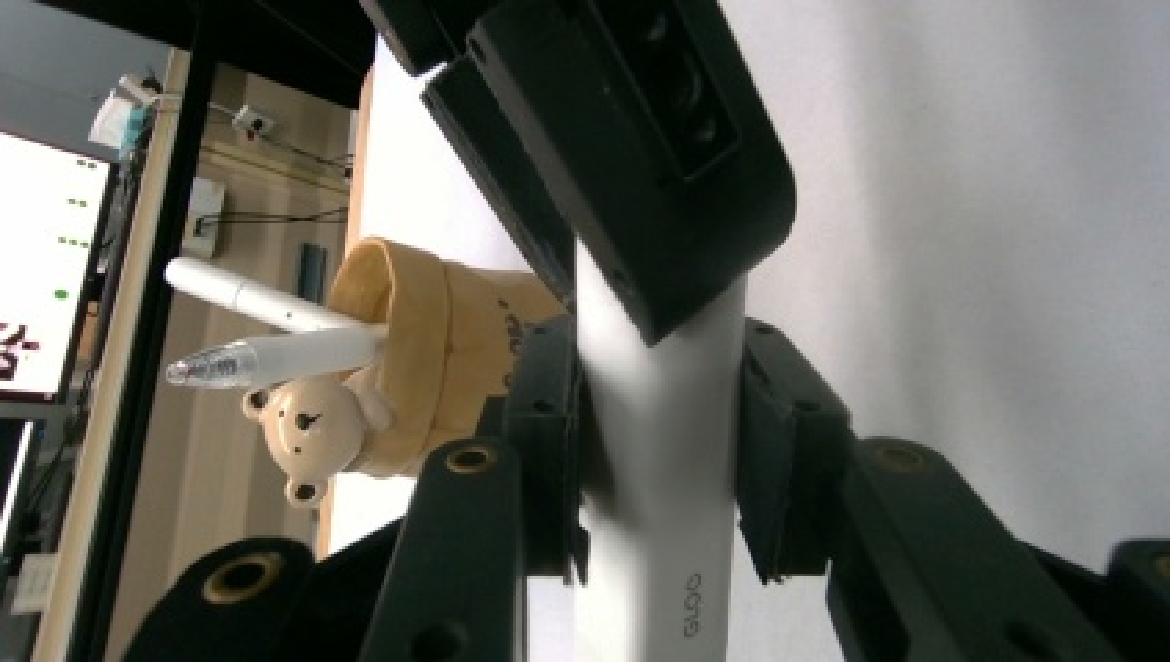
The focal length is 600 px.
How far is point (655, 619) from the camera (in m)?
0.084
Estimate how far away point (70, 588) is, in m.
0.939
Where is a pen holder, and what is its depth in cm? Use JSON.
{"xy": [453, 310], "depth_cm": 18.5}
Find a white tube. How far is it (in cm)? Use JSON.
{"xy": [652, 605], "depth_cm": 8.3}
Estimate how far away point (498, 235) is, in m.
0.293
